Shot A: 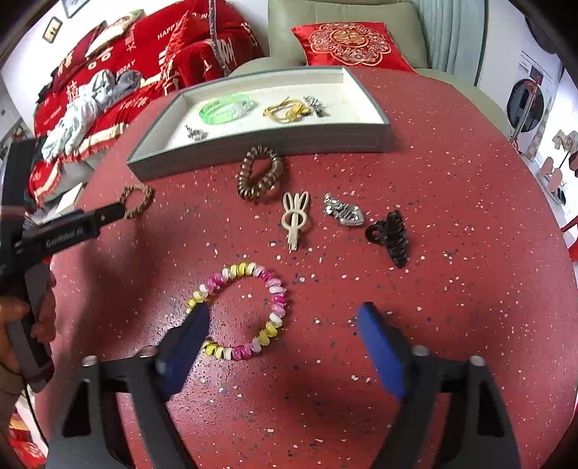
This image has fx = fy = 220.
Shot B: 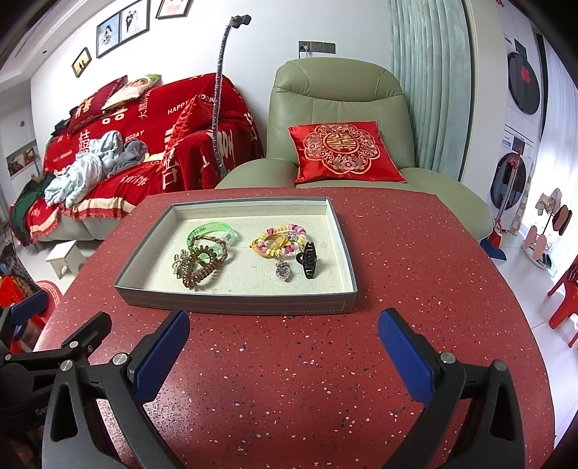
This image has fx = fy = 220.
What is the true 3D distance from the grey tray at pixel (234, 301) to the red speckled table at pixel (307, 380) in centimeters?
About 10.6 cm.

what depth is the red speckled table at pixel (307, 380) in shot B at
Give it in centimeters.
About 17.1 cm.

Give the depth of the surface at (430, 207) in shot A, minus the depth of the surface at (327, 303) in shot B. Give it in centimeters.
-4.8 cm.

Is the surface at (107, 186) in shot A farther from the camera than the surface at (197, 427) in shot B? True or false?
True.

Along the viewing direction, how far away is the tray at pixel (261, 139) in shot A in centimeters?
About 19.8 cm.

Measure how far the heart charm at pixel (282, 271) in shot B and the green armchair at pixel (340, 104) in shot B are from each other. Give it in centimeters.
About 104.4 cm.

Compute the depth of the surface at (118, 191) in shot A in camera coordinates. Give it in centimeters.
About 23.7 cm.

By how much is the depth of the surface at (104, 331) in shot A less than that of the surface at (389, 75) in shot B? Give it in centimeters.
79.2 cm.

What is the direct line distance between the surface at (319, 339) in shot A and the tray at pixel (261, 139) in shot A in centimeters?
About 17.5 cm.

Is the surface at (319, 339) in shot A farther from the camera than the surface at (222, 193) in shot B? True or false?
False.

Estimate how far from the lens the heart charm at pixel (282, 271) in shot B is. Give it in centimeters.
About 27.6 cm.

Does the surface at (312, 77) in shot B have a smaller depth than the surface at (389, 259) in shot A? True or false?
False.

